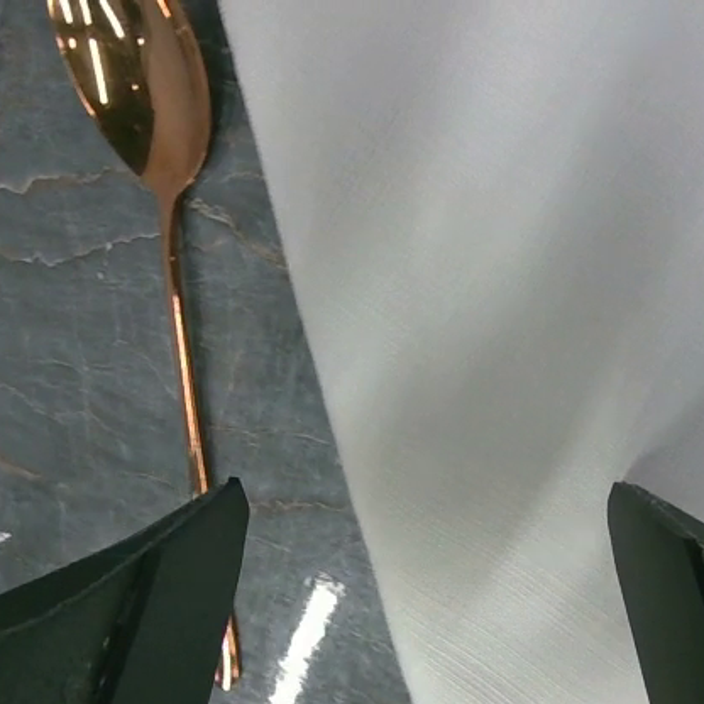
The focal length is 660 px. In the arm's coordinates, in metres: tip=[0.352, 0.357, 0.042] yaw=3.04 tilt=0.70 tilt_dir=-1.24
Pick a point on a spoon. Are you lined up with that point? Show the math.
Spoon: pixel (131, 55)
Spot straight below the gripper: (457, 468)
Gap right in the picture ≈ -0.065 m
Gap up in the picture ≈ 0.096 m
Picture right, in the arm's axes = (cos(yaw), sin(yaw)) = (cos(3.04), sin(3.04)) = (-0.995, 0.101)
Picture up, in the arm's axes = (-sin(yaw), cos(yaw)) = (-0.101, -0.995)
Move = gap right * picture right + gap up * picture up = -0.065 * (-0.995, 0.101) + 0.096 * (-0.101, -0.995) = (0.055, -0.102) m
New position = tip + move = (0.352, 0.357) + (0.055, -0.102) = (0.407, 0.255) m
Length of the move = sqrt(0.055^2 + (-0.102)^2) = 0.116 m
Lined up (within 0.02 m)? 0.116 >= 0.02, so no
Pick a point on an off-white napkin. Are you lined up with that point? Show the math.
Off-white napkin: pixel (654, 244)
Spot straight below the gripper: (457, 468)
Gap right in the picture ≈ 0.045 m
Gap up in the picture ≈ 0.056 m
Picture right, in the arm's axes = (cos(yaw), sin(yaw)) = (cos(3.04), sin(3.04)) = (-0.995, 0.101)
Picture up, in the arm's axes = (-sin(yaw), cos(yaw)) = (-0.101, -0.995)
Move = gap right * picture right + gap up * picture up = 0.045 * (-0.995, 0.101) + 0.056 * (-0.101, -0.995) = (-0.050, -0.051) m
New position = tip + move = (0.352, 0.357) + (-0.050, -0.051) = (0.302, 0.306) m
Length of the move = sqrt((-0.050)^2 + (-0.051)^2) = 0.071 m
Lined up (within 0.02 m)? 0.071 >= 0.02, so no
